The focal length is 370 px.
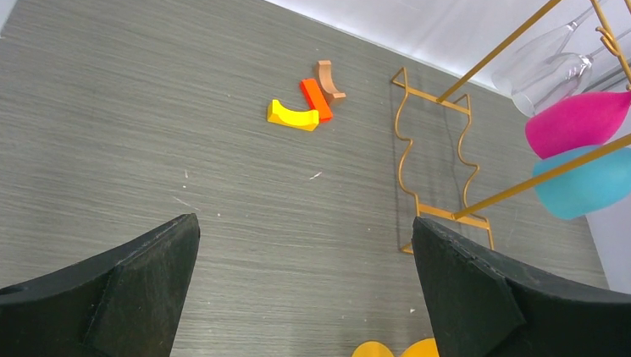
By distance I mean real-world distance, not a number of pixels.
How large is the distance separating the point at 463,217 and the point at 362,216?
0.698ft

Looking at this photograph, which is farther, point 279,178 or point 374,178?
point 374,178

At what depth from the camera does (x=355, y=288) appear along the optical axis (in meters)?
0.506

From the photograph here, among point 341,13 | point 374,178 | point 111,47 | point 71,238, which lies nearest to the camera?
point 71,238

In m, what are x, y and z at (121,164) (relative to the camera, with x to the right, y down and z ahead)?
(-0.234, -0.017, 0.436)

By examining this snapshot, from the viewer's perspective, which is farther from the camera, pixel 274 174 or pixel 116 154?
pixel 274 174

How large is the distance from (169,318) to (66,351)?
5.2 centimetres

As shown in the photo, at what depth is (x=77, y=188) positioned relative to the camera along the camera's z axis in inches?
15.94

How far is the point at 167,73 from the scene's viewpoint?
0.512 meters

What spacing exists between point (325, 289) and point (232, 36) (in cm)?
42.0

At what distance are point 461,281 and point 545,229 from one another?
30.49 inches

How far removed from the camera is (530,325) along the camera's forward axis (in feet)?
0.233

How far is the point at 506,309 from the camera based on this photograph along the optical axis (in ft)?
0.260

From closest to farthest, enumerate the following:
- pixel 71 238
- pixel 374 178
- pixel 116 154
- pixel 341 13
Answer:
pixel 71 238
pixel 116 154
pixel 374 178
pixel 341 13

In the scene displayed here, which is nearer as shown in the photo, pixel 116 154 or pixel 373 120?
pixel 116 154

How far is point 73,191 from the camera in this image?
0.402 metres

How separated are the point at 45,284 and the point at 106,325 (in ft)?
0.051

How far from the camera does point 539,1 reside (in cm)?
68.6

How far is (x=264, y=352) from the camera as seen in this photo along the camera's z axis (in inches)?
16.65

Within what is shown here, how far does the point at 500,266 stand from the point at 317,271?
41.4cm

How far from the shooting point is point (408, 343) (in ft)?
1.664

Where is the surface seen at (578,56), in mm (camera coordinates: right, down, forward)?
(366, -171, 509)

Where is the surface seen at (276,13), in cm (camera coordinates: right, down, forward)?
(-7.1, -29.7, 65.6)
